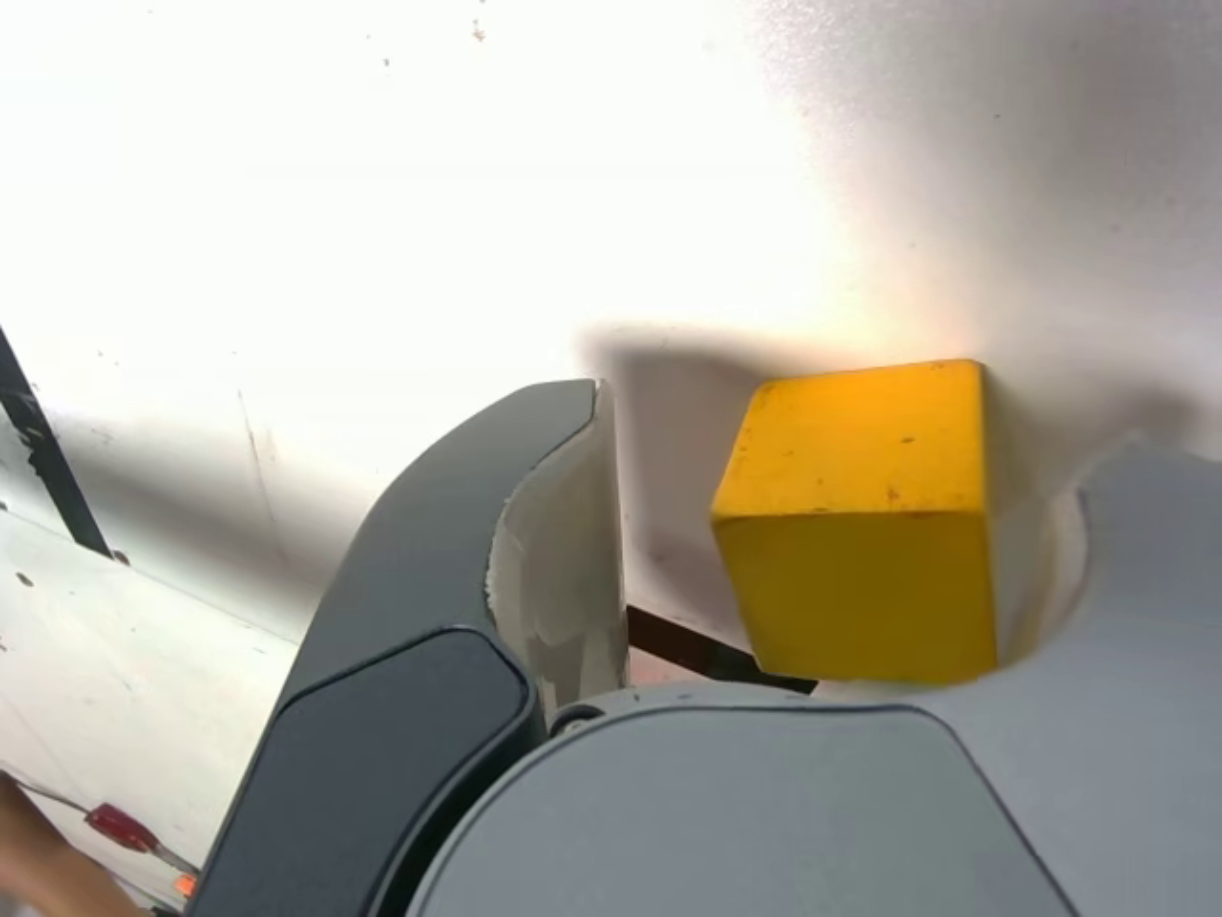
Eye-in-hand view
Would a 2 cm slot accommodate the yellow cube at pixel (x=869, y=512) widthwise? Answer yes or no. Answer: No.
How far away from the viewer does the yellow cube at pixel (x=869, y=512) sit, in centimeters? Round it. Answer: Roughly 11 cm.
